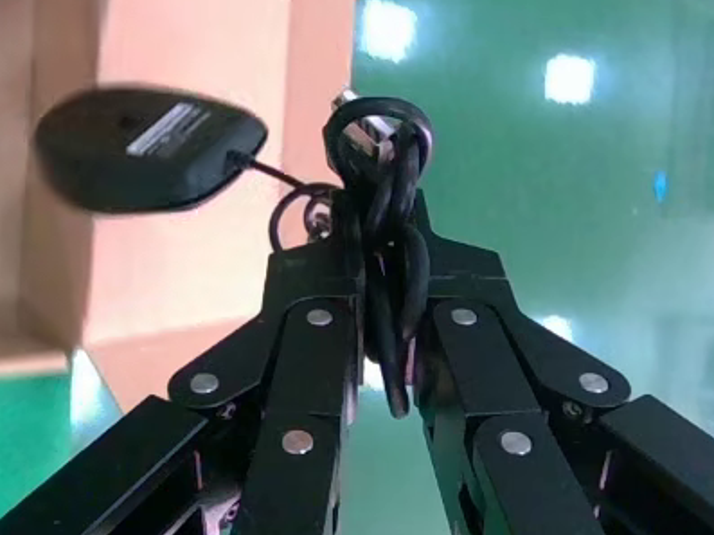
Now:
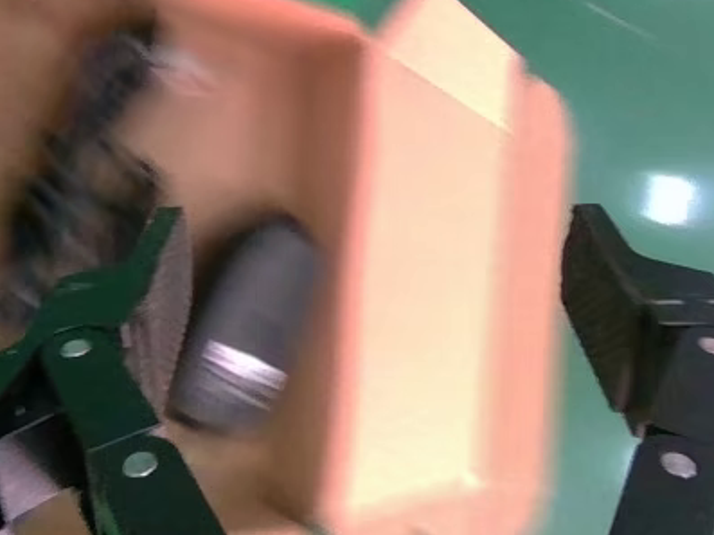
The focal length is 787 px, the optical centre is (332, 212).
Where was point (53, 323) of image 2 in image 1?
on the gripper
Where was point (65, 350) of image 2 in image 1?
on the gripper
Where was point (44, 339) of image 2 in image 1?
on the gripper
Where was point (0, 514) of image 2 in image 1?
on the gripper
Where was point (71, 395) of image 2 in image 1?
on the gripper
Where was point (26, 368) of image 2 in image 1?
on the gripper
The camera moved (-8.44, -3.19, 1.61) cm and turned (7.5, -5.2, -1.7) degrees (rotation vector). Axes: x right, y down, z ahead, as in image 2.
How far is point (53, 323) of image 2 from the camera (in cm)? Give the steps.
Same point in image 1: it moves with the camera, so can't triangulate
Depth: about 11.5 cm
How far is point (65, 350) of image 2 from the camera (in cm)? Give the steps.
Same point in image 1: it moves with the camera, so can't triangulate
Depth: about 10.9 cm
